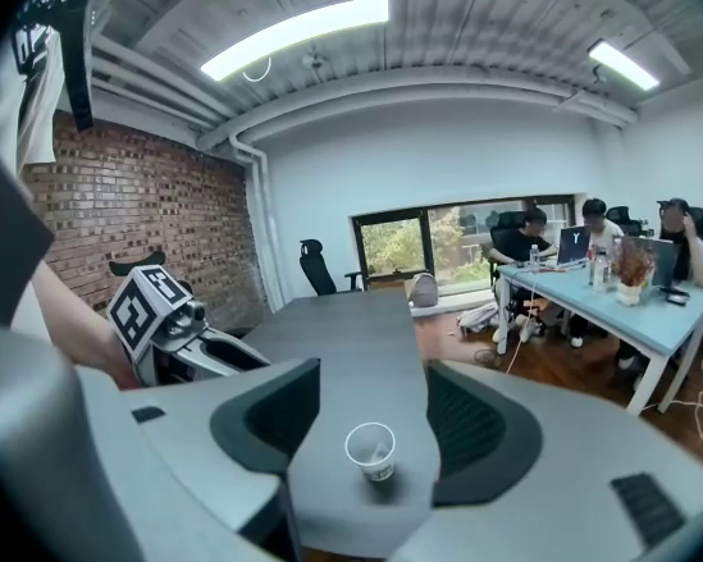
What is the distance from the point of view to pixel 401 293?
1.11 meters

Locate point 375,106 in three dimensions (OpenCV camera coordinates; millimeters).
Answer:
(238, -2078, 1784)

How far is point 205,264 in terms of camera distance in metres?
1.74

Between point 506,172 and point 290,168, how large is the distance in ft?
9.00

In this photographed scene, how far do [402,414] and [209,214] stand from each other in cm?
237.5

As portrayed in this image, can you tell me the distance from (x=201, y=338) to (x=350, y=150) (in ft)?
7.88

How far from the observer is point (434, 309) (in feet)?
7.34

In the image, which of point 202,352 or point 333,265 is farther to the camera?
point 333,265

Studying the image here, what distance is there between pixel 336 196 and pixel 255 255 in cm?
134.6

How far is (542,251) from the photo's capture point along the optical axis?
1.21m

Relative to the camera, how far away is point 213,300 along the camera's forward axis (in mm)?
1798

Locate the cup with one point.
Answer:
[371,451]

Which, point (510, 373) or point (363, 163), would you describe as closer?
point (510, 373)

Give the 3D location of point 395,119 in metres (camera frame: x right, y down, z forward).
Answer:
(0.471, -1.900, 1.798)

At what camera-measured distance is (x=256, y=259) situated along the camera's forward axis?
2540mm

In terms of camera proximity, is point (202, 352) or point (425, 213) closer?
point (202, 352)

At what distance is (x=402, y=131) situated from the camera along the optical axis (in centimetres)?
182.6

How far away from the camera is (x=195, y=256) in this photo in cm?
162.6
